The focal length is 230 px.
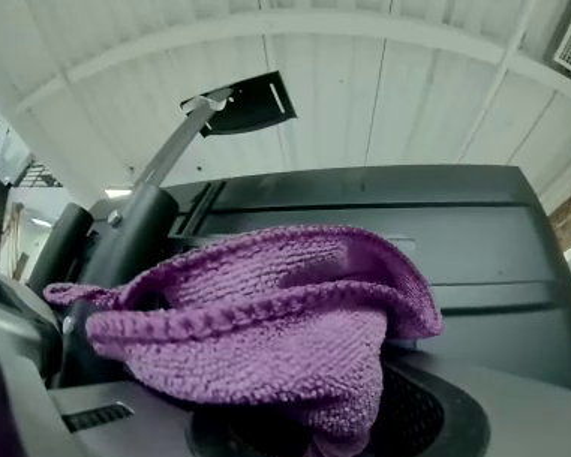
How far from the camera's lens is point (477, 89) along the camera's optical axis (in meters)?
0.966

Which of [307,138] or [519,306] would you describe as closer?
[519,306]

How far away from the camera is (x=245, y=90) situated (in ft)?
1.368

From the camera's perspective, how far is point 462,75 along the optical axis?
3.119 ft

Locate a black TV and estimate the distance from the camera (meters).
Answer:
(471, 247), 0.189 meters

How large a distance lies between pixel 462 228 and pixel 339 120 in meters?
1.553

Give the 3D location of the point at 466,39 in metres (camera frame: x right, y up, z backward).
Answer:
(0.808, 0.951, -0.677)

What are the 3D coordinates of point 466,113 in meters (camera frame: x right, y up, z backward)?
(1.191, 0.822, -1.127)

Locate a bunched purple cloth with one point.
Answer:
(263,325)

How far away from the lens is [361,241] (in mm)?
79

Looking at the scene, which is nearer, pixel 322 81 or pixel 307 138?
pixel 322 81

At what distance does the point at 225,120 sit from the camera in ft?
1.665

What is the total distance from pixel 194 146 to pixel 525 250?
2400 millimetres

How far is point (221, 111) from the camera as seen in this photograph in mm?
486

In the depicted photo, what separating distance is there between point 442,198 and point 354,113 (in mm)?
1450

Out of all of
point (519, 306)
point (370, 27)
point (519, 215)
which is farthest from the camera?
point (370, 27)

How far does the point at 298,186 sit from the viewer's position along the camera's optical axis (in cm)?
36.7

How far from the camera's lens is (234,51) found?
1286 mm

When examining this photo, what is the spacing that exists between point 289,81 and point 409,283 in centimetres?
164.8
